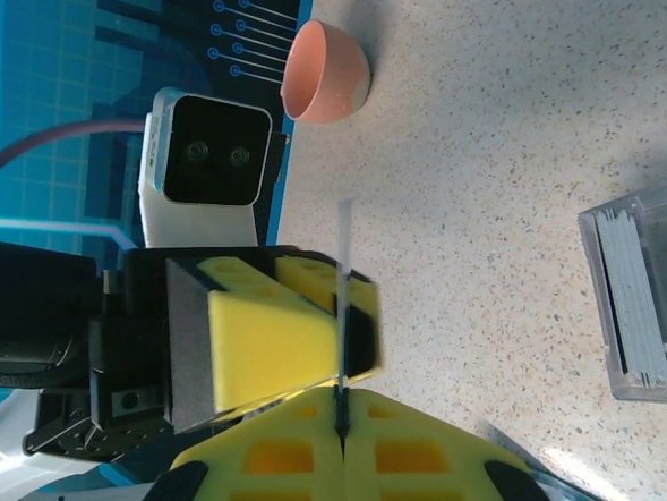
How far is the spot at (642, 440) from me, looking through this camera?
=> 257 millimeters
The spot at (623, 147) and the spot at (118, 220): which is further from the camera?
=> The spot at (118, 220)
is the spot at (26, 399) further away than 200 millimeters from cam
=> Yes
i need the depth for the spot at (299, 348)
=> 121 millimeters
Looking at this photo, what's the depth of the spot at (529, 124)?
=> 339 millimeters
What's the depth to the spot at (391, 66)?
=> 506 millimeters
